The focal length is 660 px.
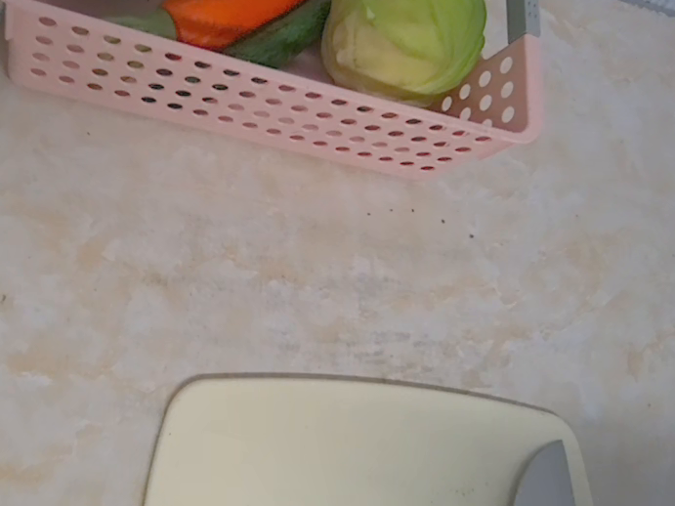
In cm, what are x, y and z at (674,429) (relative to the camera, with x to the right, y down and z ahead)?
(21.6, 11.2, 52.5)

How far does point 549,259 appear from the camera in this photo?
49.8cm

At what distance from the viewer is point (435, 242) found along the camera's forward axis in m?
0.449

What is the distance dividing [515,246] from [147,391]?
10.62 inches

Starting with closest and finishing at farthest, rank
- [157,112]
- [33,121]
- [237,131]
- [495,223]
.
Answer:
[33,121], [157,112], [237,131], [495,223]

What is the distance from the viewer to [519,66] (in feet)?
1.332

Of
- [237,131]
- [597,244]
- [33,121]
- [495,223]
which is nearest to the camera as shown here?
[33,121]

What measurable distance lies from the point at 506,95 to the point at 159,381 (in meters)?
0.246

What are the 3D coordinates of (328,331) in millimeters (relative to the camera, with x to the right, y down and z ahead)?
(-9, 43, 393)

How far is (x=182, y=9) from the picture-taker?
0.351 metres

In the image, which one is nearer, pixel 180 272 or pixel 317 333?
pixel 180 272

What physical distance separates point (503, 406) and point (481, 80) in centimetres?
18.6

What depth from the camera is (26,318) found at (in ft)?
0.984

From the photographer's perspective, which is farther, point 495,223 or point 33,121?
point 495,223

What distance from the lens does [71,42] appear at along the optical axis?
28.2 centimetres

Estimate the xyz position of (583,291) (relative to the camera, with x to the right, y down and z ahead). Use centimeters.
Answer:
(15.6, 2.4, 50.8)

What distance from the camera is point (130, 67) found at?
30.2 cm

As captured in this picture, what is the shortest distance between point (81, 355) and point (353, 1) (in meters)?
0.230

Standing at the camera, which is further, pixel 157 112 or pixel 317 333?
pixel 317 333

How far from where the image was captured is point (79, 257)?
0.320 metres

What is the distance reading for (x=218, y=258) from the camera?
36.4cm

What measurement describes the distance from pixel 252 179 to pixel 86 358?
0.139 metres

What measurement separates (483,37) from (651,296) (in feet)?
0.779
